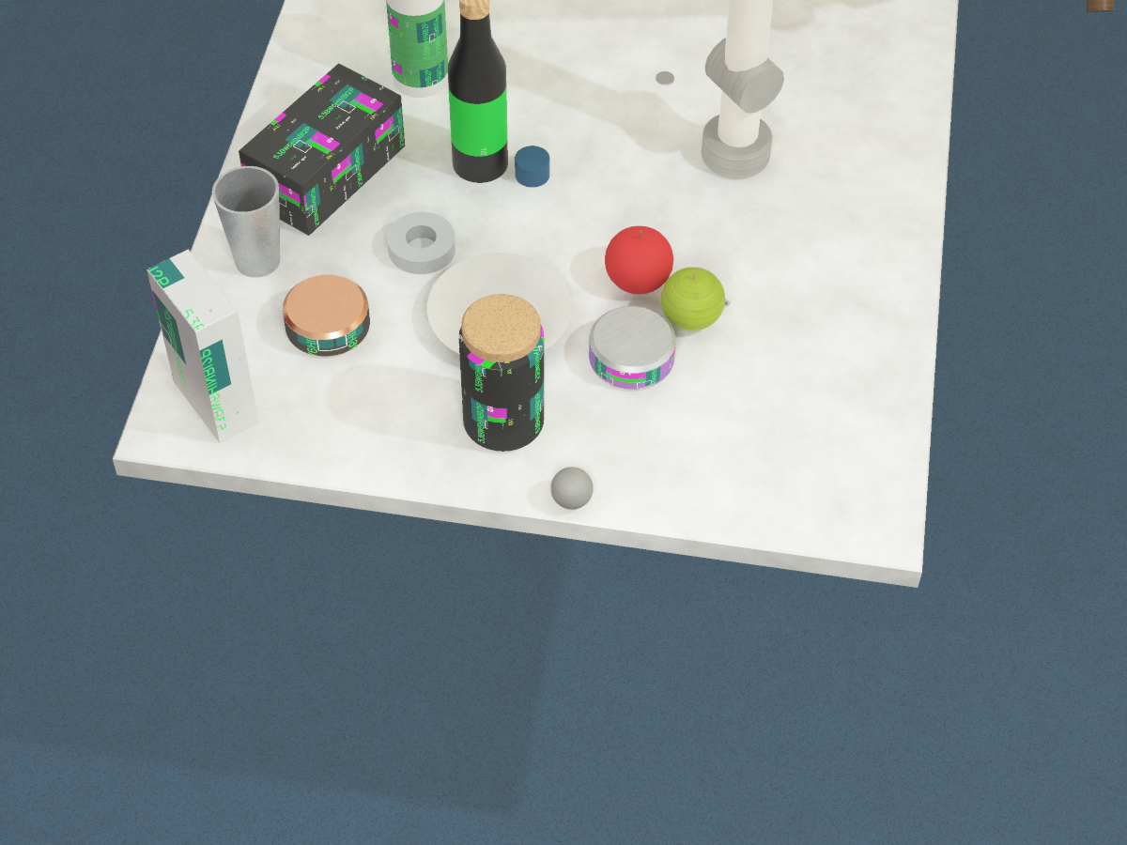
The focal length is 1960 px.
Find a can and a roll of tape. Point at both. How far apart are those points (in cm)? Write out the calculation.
Can: pixel (632, 347), depth ≈ 191.8 cm
Roll of tape: pixel (421, 256), depth ≈ 201.0 cm
Difference in the image plane ≈ 23.4 cm
Depth difference = 201.0 - 191.8 = 9.2 cm
Straight-line distance = √(difference in the image plane² + depth difference²) = √(23.4² + 9.2²) = 25.1 cm
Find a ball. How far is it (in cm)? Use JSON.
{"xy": [572, 488], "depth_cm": 181.5}
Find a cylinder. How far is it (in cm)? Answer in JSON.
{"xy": [532, 166], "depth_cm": 207.9}
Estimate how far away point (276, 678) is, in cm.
247.7
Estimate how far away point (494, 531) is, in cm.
261.4
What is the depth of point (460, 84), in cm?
199.2
